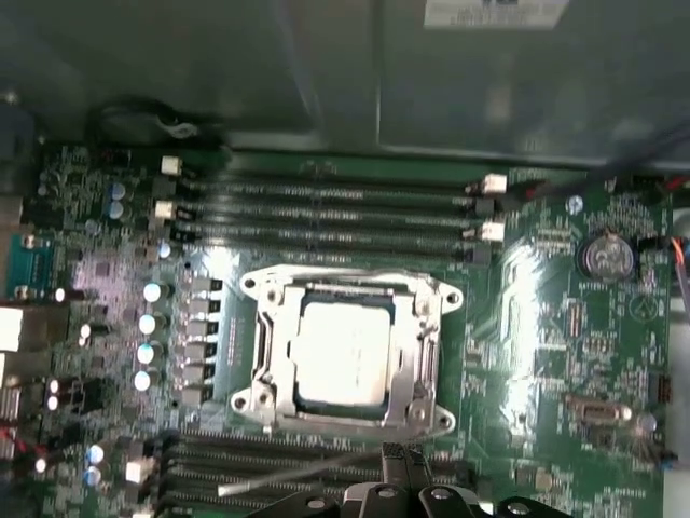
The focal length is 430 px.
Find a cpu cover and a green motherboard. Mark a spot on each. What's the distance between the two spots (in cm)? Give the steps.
Cpu cover: at (271, 343), depth ~ 19.5 cm
Green motherboard: at (540, 323), depth ~ 19.2 cm
Offset across the image ~ 12.2 cm
Depth offset = 19.5 - 19.2 = 0.3 cm
Straight-line distance = sqrt(offset across the image**2 + depth offset**2) = sqrt(12.2**2 + 0.3**2) = 12.2 cm
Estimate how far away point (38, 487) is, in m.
0.205
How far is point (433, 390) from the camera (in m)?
0.188
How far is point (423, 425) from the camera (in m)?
0.188
